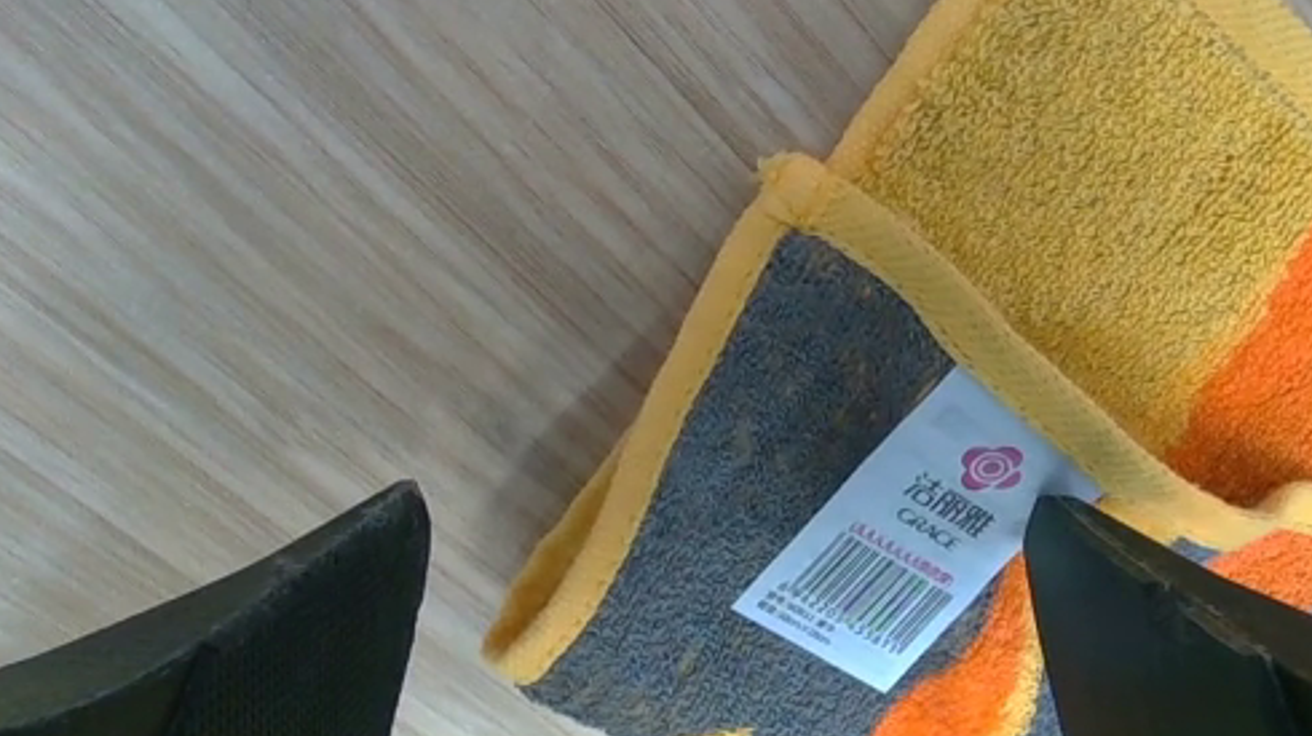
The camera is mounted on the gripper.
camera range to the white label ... 15.3 centimetres
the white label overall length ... 4.7 centimetres
